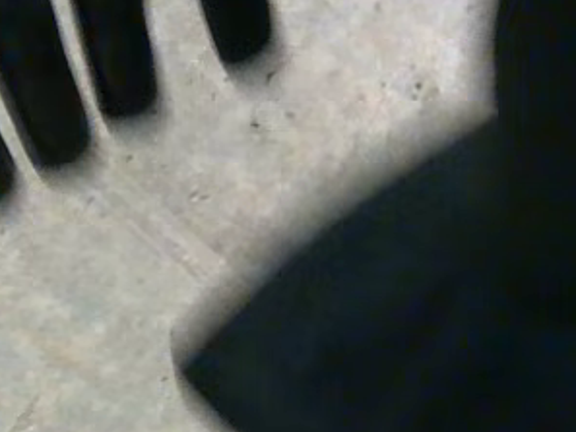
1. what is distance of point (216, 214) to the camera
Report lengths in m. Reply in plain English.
0.529 meters.
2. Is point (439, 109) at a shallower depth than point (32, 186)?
Nope.
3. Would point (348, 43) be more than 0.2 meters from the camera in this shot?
Yep.
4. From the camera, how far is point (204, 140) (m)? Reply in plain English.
Roughly 0.534 meters.
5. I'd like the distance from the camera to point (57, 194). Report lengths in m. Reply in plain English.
Somewhere near 0.495 meters.
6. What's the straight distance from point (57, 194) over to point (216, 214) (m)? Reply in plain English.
About 0.109 meters apart.
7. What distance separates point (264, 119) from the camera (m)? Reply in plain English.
Depth: 0.551 meters.
